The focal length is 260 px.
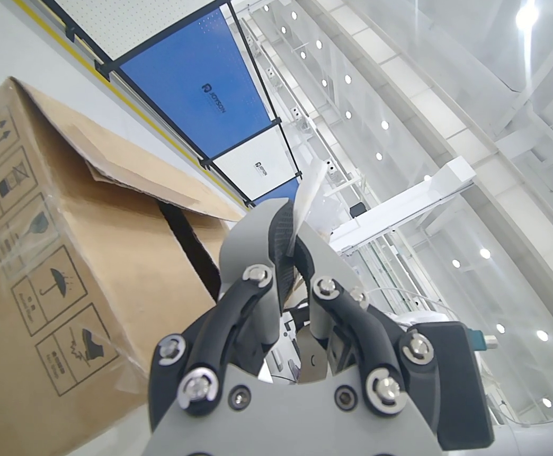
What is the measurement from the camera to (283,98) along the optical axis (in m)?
9.869

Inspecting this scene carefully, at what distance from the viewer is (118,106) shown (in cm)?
191.5

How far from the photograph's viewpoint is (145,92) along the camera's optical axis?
7.235 feet

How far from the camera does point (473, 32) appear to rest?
5.881 m

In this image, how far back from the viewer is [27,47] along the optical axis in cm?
124.9

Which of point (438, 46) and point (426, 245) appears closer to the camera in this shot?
point (438, 46)

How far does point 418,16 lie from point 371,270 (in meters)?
8.610

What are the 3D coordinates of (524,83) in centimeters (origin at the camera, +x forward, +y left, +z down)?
(547.4, -628.5, -368.8)

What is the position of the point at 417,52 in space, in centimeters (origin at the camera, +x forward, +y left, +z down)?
(753.4, -456.0, -573.8)

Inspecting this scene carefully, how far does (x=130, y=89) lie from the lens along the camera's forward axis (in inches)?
84.11

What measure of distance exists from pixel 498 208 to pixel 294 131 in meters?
7.105

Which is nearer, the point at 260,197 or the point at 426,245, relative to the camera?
the point at 260,197

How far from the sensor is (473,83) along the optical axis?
21.736 feet

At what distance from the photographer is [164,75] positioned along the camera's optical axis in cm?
214.0

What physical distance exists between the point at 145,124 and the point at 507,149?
8864 millimetres

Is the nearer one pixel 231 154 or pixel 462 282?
pixel 231 154

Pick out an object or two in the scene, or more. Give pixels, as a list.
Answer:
- thin whitish strip (312,184)

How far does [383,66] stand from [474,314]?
899.1 cm
